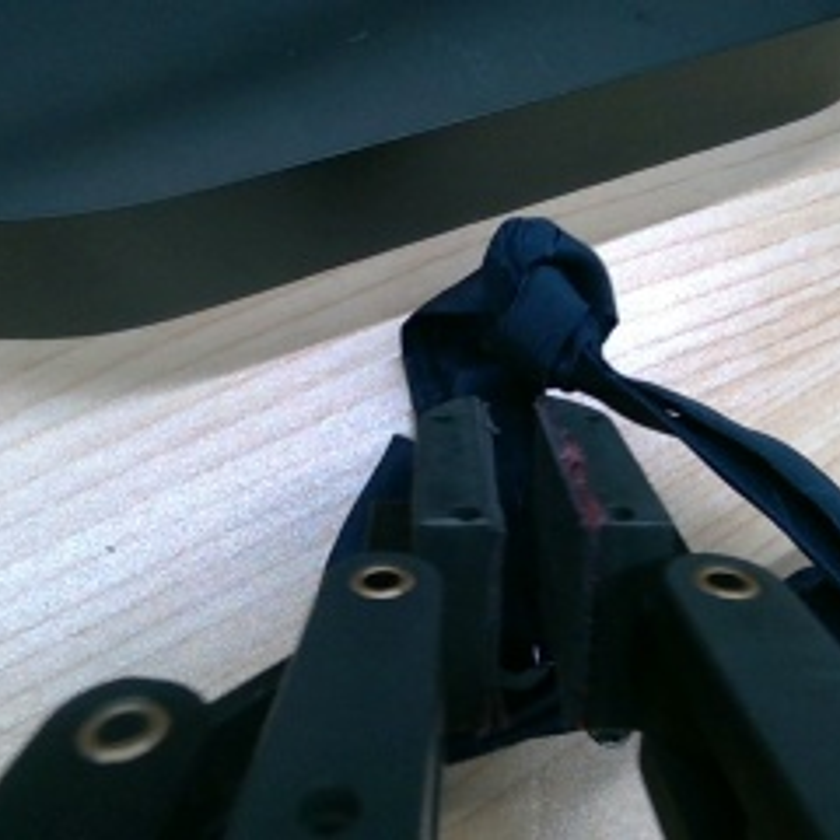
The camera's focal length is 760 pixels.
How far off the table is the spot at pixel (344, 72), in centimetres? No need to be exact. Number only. 0
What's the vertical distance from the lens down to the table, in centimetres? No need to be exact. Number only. 12
